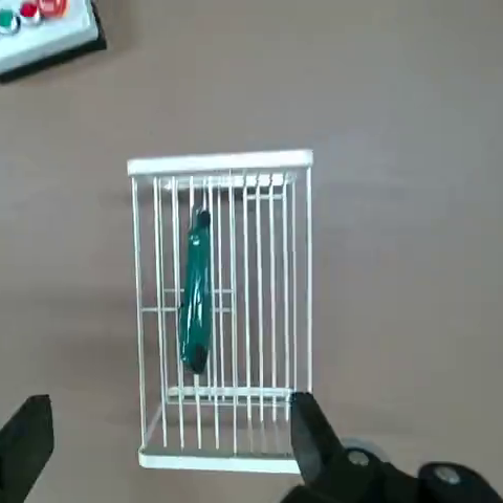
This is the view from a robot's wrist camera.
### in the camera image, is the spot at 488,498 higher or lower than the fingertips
lower

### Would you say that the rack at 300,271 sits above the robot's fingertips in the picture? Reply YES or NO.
YES

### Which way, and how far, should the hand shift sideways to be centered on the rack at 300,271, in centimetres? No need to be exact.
15 centimetres right

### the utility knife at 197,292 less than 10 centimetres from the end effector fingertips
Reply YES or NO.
NO

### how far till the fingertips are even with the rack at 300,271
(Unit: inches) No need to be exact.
about 16 inches

